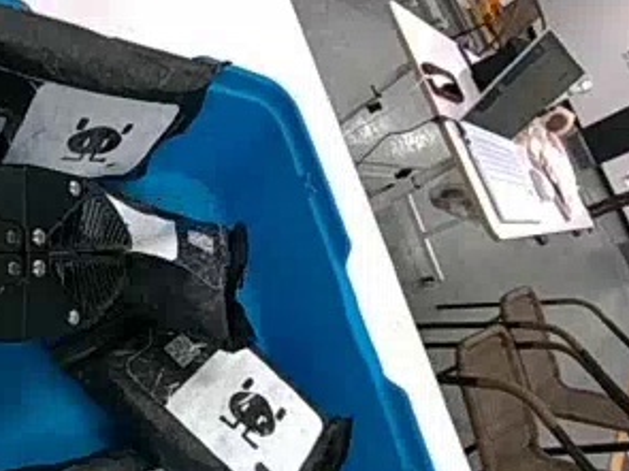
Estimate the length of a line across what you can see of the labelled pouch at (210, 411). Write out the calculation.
Physical size ≈ 7.2 cm
Opposite edges: (167, 470), (255, 352)
Size in the image = √((255 - 167)² + (470 - 352)²) = 147 px
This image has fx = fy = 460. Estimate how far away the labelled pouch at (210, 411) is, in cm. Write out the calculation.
Depth = focal length × physical size / size in the image = 460 × 7.2 / 147 = 22.5 cm
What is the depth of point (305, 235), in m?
0.29
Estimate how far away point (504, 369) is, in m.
1.39
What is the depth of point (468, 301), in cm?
248.1
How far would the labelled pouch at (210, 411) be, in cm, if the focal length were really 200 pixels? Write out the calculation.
Depth = focal length × physical size / size in the image = 200 × 7.2 / 147 = 9.8 cm
